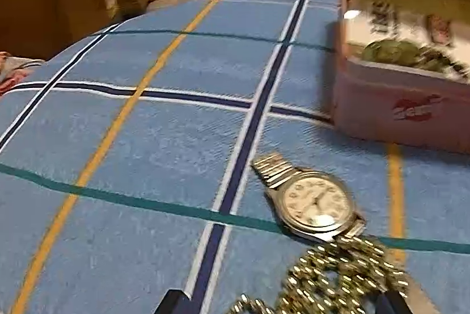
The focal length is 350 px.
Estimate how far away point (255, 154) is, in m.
0.175
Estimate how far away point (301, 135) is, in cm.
18.4
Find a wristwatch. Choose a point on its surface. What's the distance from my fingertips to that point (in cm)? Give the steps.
Where the fingertips would meet: pixel (281, 297), depth ≈ 13.1 cm
Wristwatch: pixel (314, 203), depth ≈ 15.3 cm
Ahead = object depth - fingertip depth = 15.3 - 13.1 = 2.2 cm
Right of the fingertips ≈ 1.5 cm
Down from the fingertips ≈ -3.6 cm
Distance = √(ahead² + right² + down²) = √(2.2² + 1.5² + (-3.6)²) = 4.5 cm
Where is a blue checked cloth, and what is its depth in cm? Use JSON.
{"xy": [62, 246], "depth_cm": 13.6}
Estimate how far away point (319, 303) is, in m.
0.128
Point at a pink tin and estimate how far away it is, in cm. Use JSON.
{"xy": [465, 118], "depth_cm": 16.1}
